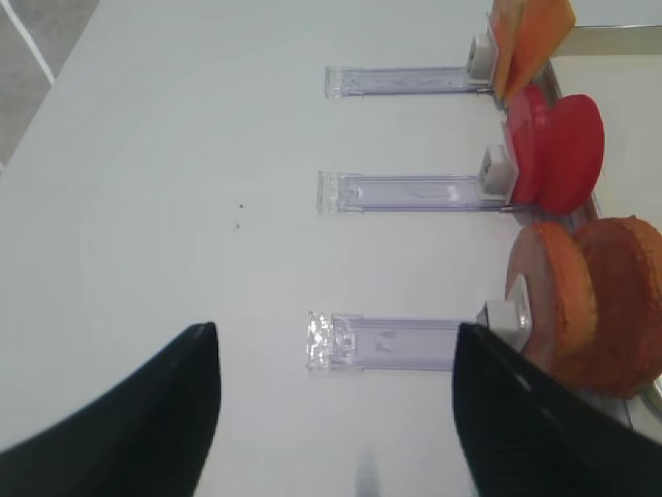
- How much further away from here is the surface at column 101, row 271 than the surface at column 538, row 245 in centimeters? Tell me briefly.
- 11.3cm farther.
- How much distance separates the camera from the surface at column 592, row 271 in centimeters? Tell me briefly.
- Depth: 29.0cm.
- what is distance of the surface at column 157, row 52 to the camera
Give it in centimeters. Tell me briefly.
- 53.6cm.
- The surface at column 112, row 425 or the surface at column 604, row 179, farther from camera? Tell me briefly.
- Probably the surface at column 604, row 179.
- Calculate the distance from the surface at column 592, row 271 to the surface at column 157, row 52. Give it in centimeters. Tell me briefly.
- 46.2cm or so.
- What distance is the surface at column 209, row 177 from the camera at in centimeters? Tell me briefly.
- About 42.8cm.
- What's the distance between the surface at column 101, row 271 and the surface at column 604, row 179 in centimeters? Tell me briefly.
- I get 39.3cm.
